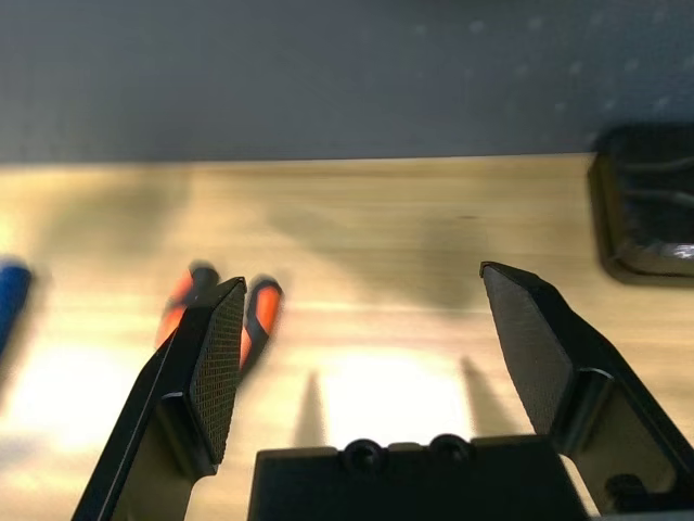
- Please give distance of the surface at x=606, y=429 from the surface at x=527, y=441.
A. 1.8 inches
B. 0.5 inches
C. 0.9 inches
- C
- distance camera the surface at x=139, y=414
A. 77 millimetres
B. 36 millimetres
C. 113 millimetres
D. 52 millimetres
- A
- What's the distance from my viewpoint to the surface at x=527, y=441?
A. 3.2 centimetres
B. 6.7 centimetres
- B
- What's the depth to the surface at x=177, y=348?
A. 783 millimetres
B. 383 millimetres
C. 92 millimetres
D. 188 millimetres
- C
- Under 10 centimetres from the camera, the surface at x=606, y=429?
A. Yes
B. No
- A
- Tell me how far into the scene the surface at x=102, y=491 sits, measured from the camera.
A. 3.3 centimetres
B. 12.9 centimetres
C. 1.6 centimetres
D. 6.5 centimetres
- D
